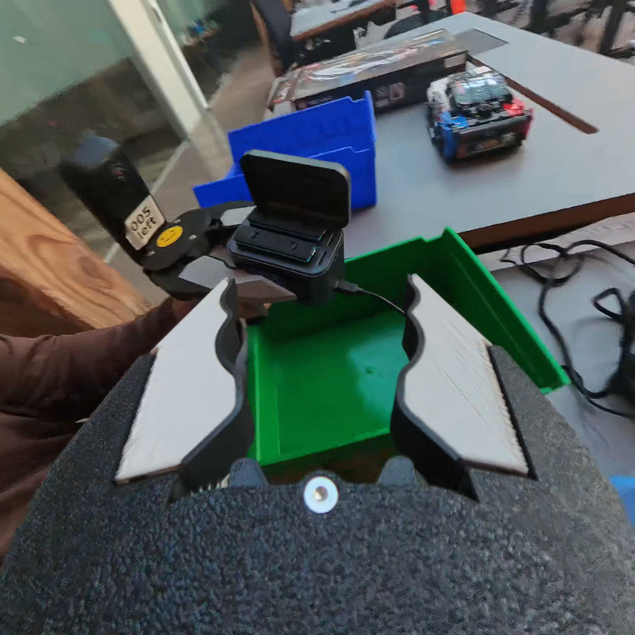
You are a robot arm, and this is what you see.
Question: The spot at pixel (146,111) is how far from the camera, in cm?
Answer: Roughly 348.9 cm from the viewpoint.

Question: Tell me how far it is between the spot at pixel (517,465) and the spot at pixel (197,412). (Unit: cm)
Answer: It's about 7.1 cm.

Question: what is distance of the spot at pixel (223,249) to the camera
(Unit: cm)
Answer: The camera is 27.1 cm from the spot at pixel (223,249).

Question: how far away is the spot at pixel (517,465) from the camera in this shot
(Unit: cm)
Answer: Around 6.1 cm.

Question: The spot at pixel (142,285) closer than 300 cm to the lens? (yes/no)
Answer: Yes.

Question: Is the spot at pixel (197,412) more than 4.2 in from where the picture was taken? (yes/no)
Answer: No.

